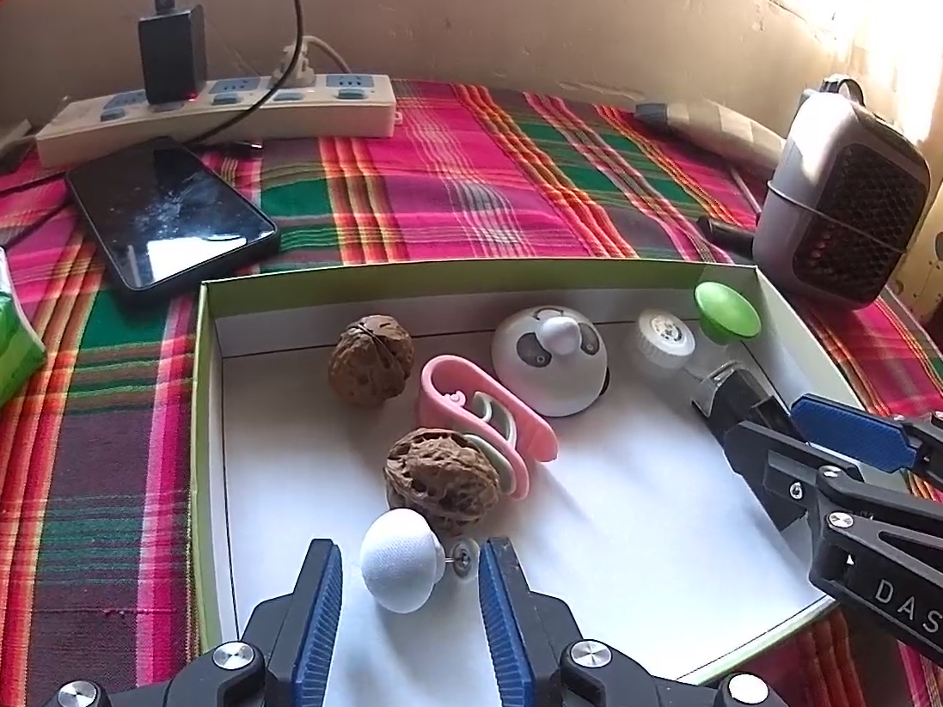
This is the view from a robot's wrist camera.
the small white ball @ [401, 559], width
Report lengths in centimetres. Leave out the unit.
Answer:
2.1
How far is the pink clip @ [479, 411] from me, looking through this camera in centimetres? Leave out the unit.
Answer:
16.2
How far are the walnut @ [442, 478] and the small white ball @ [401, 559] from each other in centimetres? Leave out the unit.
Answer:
2.4
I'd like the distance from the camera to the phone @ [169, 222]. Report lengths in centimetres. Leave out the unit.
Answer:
21.8
